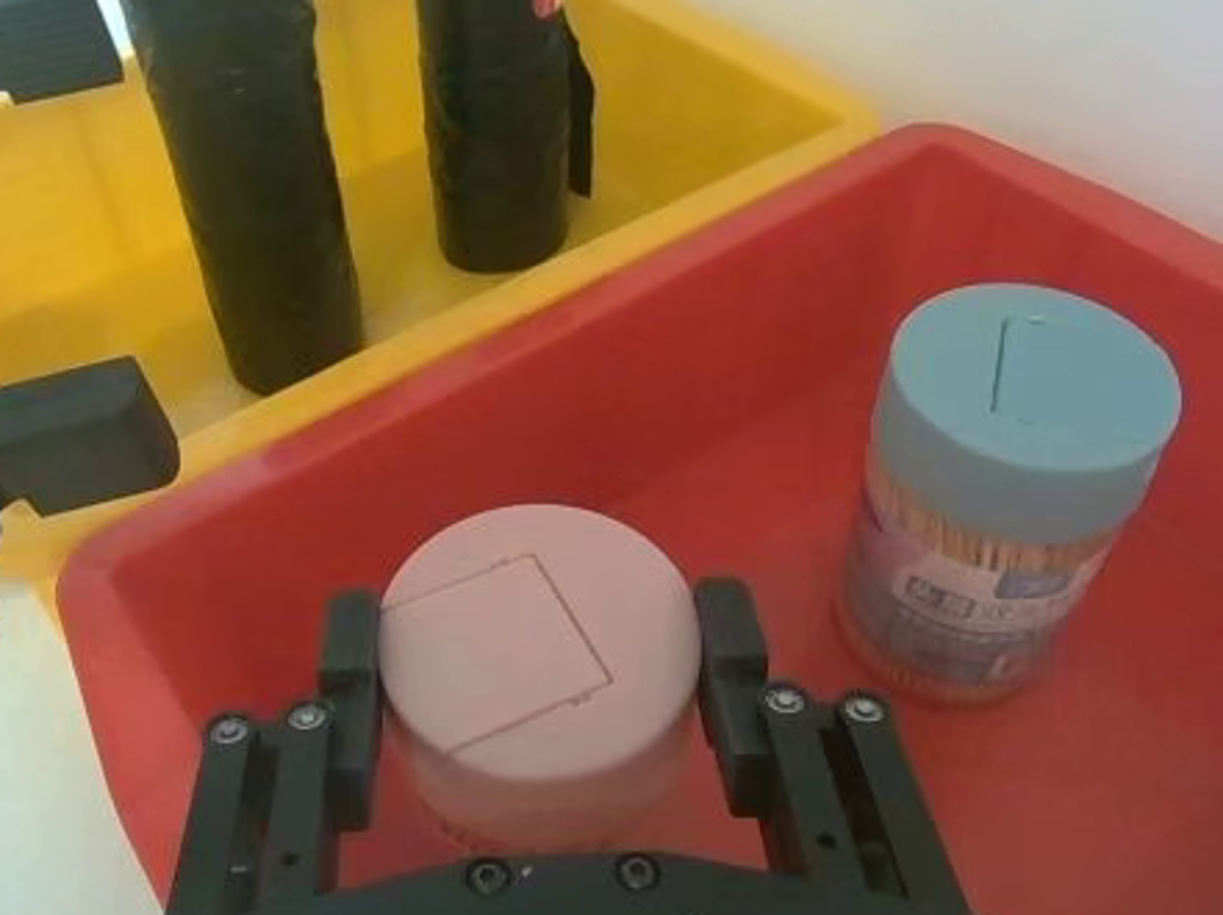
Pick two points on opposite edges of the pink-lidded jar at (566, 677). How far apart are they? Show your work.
Real size ~ 4.5 cm
Opposite edges: (384, 677), (697, 677)
Size in the image = 697 - 384 = 313 px
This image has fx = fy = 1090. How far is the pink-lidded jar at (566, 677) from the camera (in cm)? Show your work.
Distance from the camera = focal length * real size / size in the image = 1090 * 4.5 / 313 = 15.7 cm
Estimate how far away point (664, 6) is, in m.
0.33
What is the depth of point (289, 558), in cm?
21.7
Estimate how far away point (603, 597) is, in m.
0.16
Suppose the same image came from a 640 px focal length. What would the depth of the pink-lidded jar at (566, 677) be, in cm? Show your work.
Distance from the camera = focal length * real size / size in the image = 640 * 4.5 / 313 = 9.2 cm
